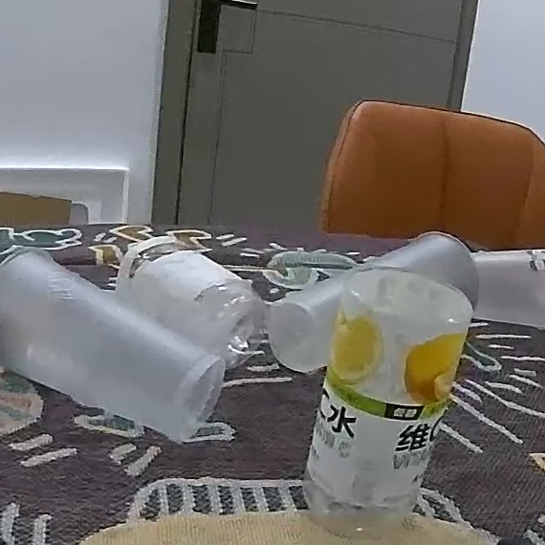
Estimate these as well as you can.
Input: Direction check: does moving the frosted cup at [47, 326] to the lemon-label cup at [397, 338] mean going left or right in the image?
Output: Right
Input: Does the lemon-label cup at [397, 338] come in narrower than 11 cm?
Output: Yes
